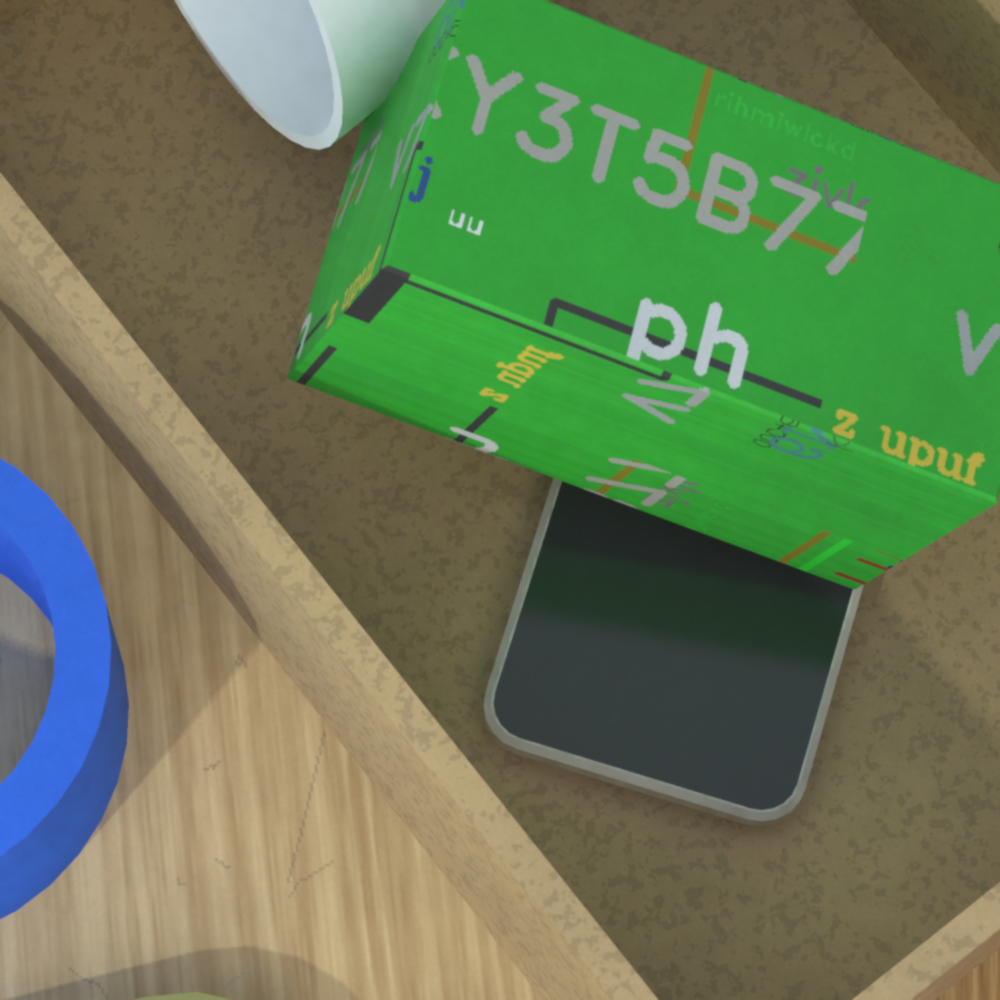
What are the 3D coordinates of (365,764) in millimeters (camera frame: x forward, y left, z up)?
(715, 28, -55)

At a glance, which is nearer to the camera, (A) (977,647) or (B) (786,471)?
(B) (786,471)

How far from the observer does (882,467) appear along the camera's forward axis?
0.662 meters

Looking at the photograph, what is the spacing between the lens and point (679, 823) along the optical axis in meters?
0.720

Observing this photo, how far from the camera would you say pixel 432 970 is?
0.712m

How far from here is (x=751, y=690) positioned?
72.1 cm

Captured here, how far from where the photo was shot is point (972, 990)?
0.716 metres

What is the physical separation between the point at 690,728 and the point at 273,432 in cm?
11.1

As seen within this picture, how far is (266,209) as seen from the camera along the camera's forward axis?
2.491ft

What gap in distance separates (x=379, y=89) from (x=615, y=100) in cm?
5.6

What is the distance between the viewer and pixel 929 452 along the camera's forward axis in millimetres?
661

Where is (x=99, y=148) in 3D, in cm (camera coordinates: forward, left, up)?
(76.3, 8.8, 7.7)

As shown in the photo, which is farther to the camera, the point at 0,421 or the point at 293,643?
the point at 0,421

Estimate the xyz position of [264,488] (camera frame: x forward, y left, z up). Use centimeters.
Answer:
(74.0, 5.0, 0.2)

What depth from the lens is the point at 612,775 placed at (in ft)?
2.348

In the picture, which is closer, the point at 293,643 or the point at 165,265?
the point at 293,643

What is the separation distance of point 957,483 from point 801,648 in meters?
0.075

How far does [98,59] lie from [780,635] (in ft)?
0.655

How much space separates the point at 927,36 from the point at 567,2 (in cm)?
8.2

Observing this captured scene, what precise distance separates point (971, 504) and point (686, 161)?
3.38 inches

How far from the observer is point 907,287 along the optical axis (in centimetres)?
67.0
